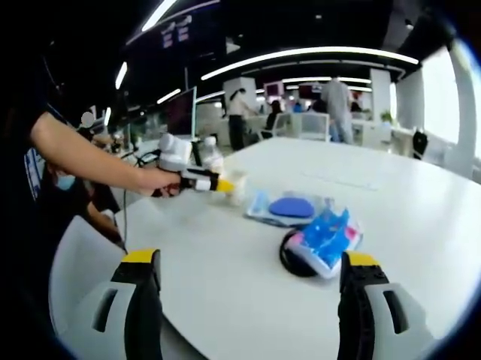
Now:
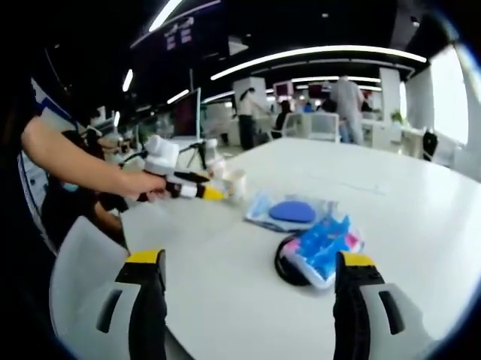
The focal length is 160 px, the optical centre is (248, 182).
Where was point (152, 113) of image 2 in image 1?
[142, 113]
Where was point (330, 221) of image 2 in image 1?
[329, 215]
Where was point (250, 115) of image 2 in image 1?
[240, 115]
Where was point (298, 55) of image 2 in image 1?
[290, 55]
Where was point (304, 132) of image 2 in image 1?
[294, 132]
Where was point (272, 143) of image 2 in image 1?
[264, 142]
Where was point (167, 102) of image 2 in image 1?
[157, 102]
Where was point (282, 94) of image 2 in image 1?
[272, 95]
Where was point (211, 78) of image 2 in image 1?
[202, 78]
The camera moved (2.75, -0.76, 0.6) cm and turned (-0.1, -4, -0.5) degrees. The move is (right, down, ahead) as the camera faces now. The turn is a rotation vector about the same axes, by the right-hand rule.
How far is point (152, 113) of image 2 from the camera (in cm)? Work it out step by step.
Same point in image 1: (142, 113)
Lens distortion: too large to triangulate
Estimated depth ≈ 448.2 cm
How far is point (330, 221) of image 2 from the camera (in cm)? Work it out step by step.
Same point in image 1: (329, 215)
Lens distortion: too large to triangulate
Estimated depth ≈ 27.8 cm
